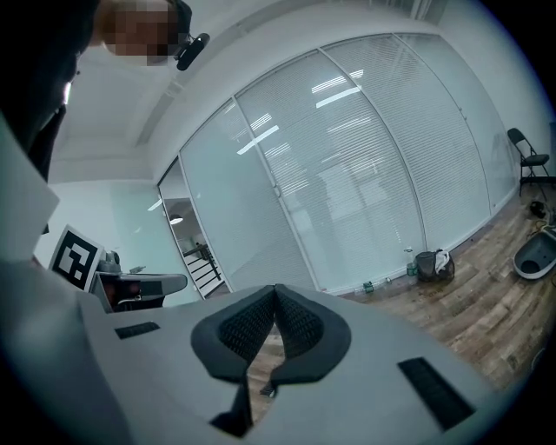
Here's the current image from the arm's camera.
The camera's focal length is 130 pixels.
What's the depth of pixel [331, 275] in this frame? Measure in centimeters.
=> 113.0
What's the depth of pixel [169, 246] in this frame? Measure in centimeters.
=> 184.9
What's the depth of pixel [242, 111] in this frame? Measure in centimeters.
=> 115.3
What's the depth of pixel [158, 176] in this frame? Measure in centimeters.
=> 182.2
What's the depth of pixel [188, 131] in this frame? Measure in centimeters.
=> 144.0
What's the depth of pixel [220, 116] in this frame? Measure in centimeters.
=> 124.9
